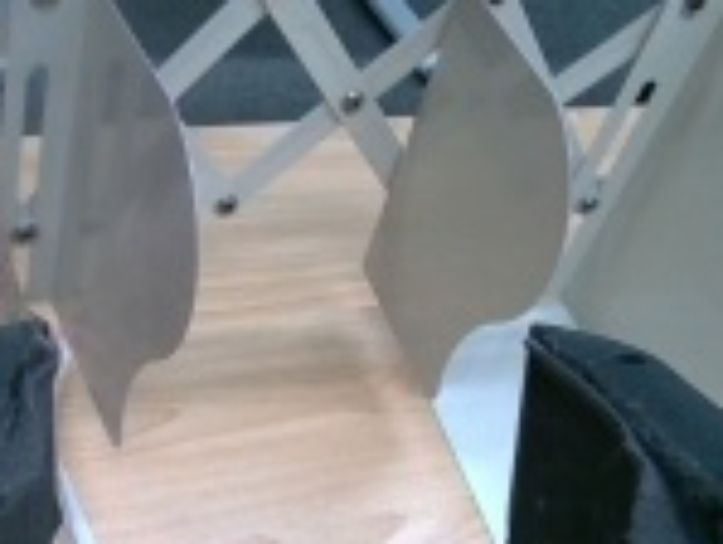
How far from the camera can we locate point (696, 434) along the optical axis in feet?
0.279

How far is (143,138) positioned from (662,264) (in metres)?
0.237

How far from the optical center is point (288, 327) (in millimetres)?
441

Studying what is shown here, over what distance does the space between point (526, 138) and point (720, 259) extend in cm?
11.5

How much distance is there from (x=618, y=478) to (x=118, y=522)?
0.288 meters

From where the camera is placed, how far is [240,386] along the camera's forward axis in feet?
1.342

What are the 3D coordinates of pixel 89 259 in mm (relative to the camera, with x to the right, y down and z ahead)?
(-89, -4, 337)

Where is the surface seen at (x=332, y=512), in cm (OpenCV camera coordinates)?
(-1.1, 8.6, 37.8)

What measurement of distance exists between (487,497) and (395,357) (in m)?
0.074

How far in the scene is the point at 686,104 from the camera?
1.399 ft

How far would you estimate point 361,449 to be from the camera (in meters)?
0.404

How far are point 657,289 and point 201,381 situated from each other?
184 millimetres

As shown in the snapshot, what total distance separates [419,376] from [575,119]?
0.881ft

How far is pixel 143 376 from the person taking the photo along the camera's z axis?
0.399 m

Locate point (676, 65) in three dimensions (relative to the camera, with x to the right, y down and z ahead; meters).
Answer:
(0.114, -0.076, 0.421)

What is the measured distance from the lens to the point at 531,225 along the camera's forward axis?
338mm

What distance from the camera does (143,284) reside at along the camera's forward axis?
30.0 centimetres

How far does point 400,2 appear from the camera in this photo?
2066 mm
